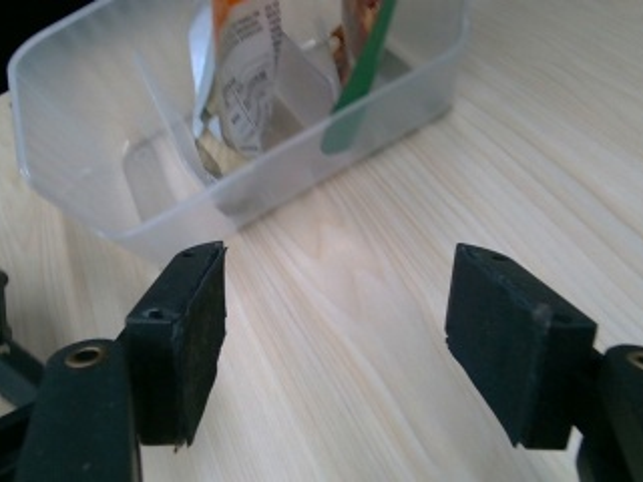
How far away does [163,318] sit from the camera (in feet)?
0.219

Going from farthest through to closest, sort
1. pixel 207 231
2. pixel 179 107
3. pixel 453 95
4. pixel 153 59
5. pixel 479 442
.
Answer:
1. pixel 179 107
2. pixel 153 59
3. pixel 453 95
4. pixel 207 231
5. pixel 479 442

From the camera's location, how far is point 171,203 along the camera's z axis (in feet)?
0.939

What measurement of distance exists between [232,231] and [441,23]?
0.563 ft

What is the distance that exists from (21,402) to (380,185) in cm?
20.0

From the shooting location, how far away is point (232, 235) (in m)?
0.261

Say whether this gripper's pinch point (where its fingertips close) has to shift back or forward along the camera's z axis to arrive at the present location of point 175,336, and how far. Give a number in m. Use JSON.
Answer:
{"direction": "back", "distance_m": 0.046}

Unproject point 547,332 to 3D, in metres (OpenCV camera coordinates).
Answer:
(0.036, 0.015, 0.072)

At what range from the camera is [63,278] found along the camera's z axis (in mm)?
273

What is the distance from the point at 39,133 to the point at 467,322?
0.230 metres

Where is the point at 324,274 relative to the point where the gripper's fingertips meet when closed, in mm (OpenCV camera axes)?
(-1, 11, 122)

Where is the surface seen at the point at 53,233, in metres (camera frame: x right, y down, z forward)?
(-0.189, -0.005, 0.296)

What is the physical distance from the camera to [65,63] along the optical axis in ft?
0.861

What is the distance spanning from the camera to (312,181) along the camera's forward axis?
25.8 cm

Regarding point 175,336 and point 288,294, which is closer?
point 175,336

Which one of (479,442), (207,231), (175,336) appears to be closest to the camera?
(175,336)

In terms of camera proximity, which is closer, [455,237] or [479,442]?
[479,442]

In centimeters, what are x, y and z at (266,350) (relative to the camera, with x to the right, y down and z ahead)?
(-2.8, 5.5, 21.9)

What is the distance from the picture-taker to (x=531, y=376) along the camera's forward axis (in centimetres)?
7.5

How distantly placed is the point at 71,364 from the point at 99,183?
0.241 metres

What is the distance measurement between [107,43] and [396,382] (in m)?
0.265

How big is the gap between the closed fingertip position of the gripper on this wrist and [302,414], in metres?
0.113

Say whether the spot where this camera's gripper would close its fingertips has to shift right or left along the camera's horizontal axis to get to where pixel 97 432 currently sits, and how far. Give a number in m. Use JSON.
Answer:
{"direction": "left", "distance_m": 0.028}

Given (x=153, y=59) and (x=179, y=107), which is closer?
(x=153, y=59)

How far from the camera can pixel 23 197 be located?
0.323m

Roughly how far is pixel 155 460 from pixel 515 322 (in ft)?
0.618

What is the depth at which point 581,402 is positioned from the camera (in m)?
0.072
